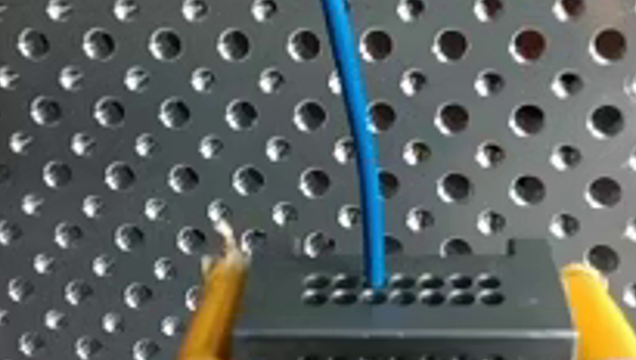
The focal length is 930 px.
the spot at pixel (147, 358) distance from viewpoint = 30.8 centimetres.
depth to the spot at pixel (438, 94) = 24.7 centimetres.
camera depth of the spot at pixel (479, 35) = 23.9 centimetres.
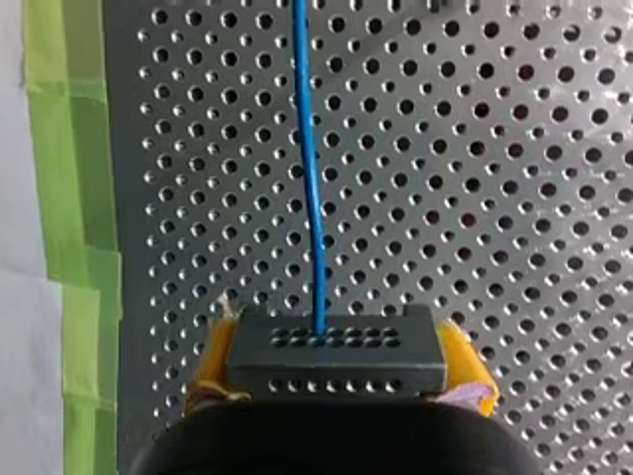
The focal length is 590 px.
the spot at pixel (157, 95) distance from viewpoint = 35.1 centimetres.
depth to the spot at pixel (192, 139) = 35.3 centimetres.
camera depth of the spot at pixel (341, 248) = 35.4 centimetres.
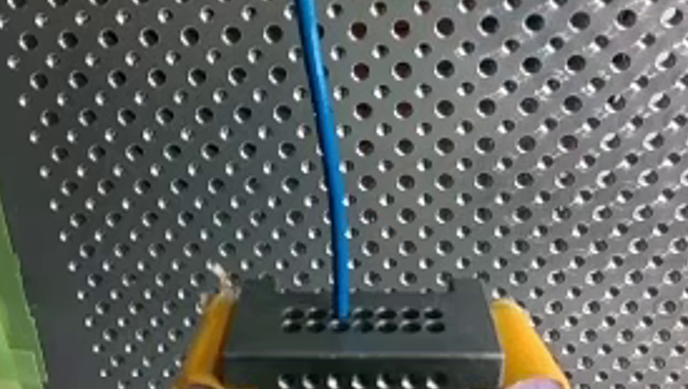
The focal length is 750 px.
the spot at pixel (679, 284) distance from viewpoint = 40.6 centimetres.
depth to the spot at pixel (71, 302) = 44.8 centimetres.
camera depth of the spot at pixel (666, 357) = 43.0 centimetres.
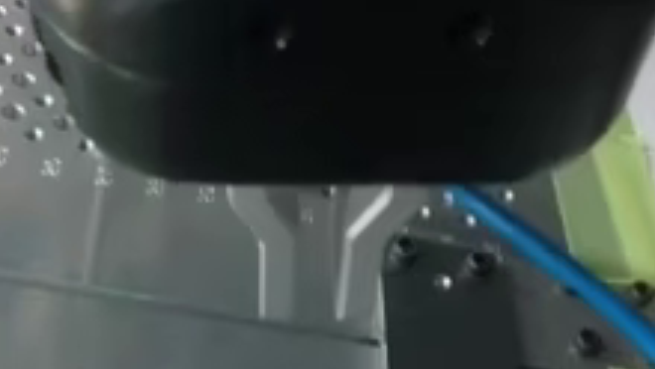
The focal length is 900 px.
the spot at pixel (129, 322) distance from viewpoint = 29.8 centimetres.
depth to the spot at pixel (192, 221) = 33.8 centimetres.
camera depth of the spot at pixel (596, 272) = 38.3 centimetres.
